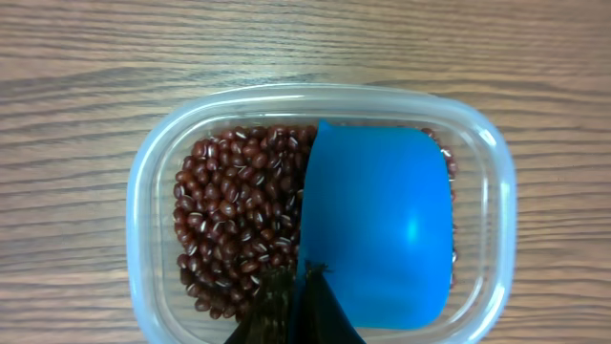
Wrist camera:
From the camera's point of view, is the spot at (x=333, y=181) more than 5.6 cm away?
yes
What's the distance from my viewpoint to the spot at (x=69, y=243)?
17.8 cm
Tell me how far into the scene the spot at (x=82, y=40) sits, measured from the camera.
17.2 cm
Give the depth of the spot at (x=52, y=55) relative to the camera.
17.1 cm
